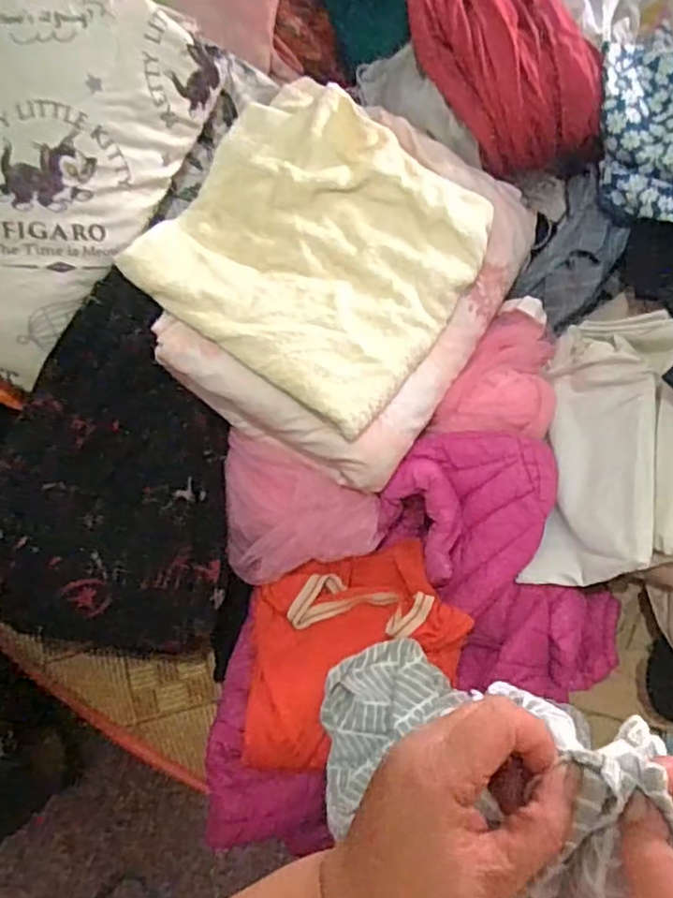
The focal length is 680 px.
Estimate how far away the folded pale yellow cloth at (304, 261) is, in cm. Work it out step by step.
Edges: (211, 161), (438, 338)
True size ≈ 33.5 cm
Size in the image = √((438 − 211)² + (338 − 161)²) = 288 px
Distance = focal length × true size ÷ size in the image = 680 × 33.5 ÷ 288 = 79.1 cm
